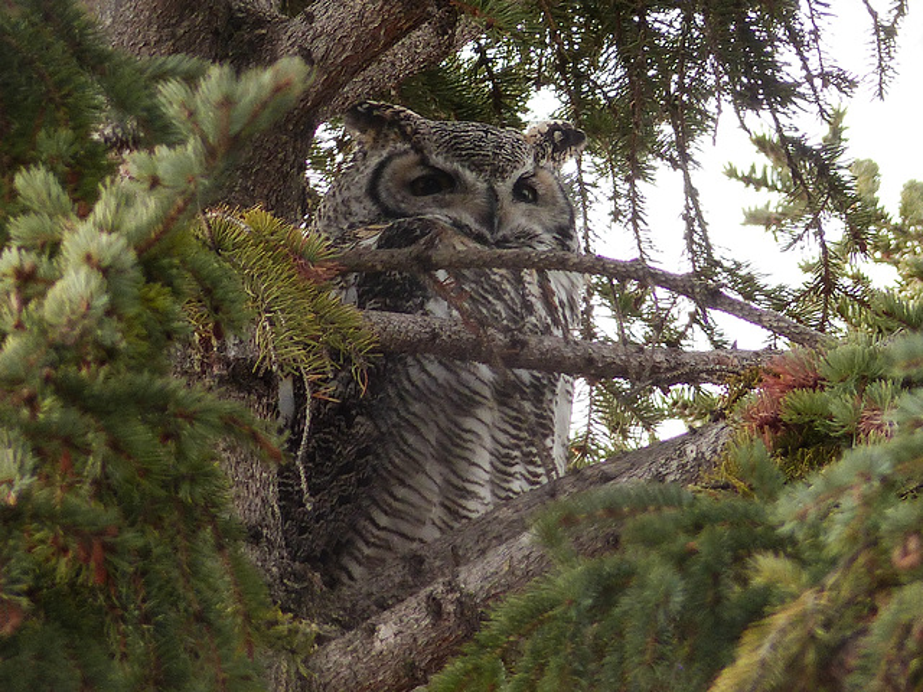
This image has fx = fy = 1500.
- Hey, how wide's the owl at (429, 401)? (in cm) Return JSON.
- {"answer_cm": 21.4}
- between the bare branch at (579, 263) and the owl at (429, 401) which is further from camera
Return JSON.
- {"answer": "owl"}
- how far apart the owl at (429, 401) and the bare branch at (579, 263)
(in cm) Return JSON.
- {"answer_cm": 31.5}
